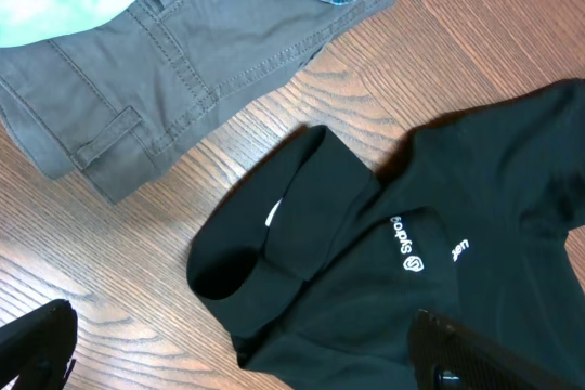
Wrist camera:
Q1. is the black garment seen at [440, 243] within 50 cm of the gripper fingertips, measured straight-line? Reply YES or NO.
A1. YES.

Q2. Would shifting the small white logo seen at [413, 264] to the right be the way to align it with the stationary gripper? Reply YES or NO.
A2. NO.

